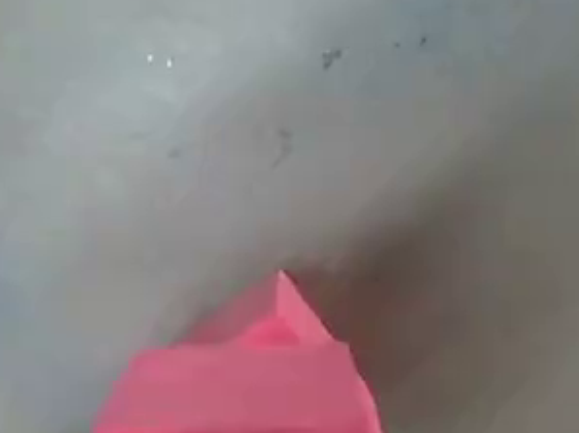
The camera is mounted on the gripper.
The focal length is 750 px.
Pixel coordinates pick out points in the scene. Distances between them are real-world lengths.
A straight line from pixel [426, 202] to pixel [560, 331] would be 7.1 cm long.
From the lens, pixel [309, 237] is about 27.4 cm away.
The camera sees pixel [560, 331] at a depth of 27.9 cm.
